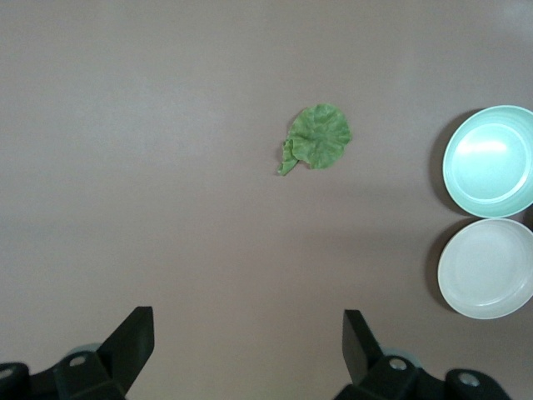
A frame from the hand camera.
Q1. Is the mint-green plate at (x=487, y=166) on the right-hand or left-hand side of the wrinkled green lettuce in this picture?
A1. Right

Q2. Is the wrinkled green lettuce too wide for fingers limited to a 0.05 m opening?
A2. Yes

